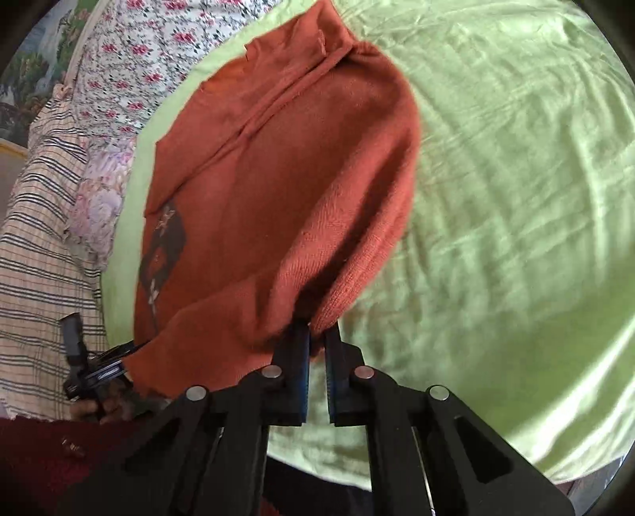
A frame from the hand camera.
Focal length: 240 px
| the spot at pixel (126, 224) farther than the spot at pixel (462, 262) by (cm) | 44.7 |
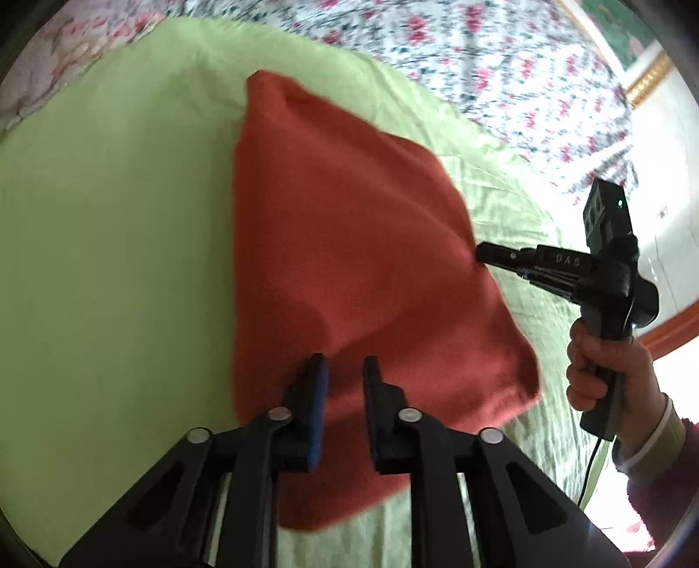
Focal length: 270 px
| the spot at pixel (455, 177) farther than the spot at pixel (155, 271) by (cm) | 18.3 |
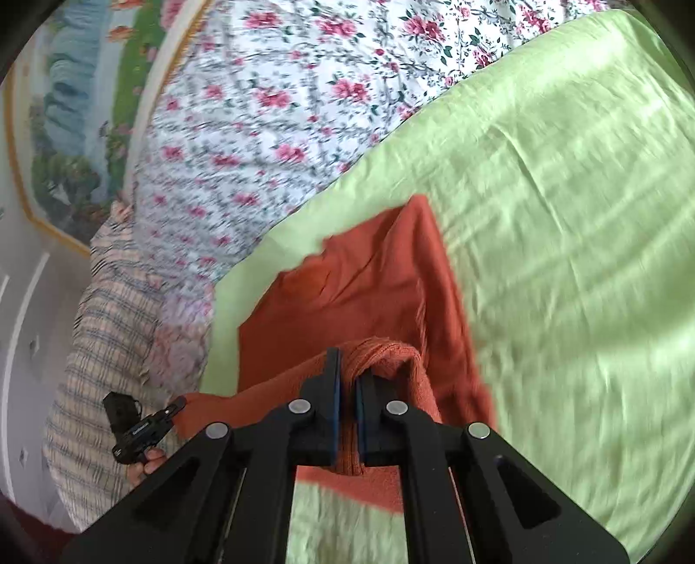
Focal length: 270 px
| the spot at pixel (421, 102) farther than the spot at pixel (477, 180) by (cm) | 5.7 |
